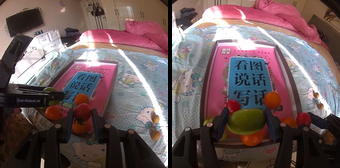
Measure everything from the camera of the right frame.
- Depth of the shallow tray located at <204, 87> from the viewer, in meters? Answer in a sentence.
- The shallow tray located at <204, 87> appears at a camera distance of 0.144 m.
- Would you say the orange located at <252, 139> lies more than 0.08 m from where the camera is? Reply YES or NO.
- YES.
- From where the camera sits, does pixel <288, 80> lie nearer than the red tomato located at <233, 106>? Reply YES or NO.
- NO.
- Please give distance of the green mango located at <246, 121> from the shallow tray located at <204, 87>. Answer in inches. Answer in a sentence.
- As the crow flies, the green mango located at <246, 121> to the shallow tray located at <204, 87> is 4.8 in.
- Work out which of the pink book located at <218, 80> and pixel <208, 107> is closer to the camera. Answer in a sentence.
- Between the pink book located at <218, 80> and pixel <208, 107>, the one that comes first in depth is pixel <208, 107>.
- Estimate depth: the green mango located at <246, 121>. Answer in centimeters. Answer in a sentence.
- From the viewpoint of this photo, the green mango located at <246, 121> is 8.7 cm away.
